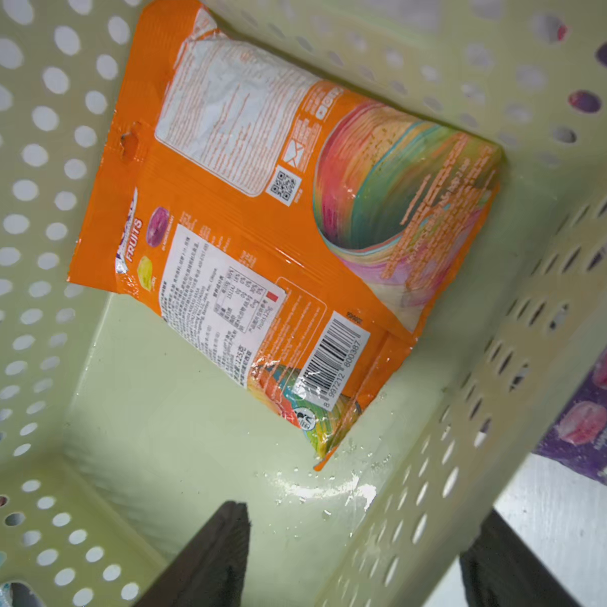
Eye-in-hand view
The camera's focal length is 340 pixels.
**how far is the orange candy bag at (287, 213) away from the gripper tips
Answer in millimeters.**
101mm

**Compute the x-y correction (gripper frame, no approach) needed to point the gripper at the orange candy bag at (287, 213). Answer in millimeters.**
left 17mm / up 61mm

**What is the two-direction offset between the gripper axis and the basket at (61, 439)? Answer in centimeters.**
left 18.4cm / down 8.5cm

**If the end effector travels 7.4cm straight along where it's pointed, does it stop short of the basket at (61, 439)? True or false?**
true

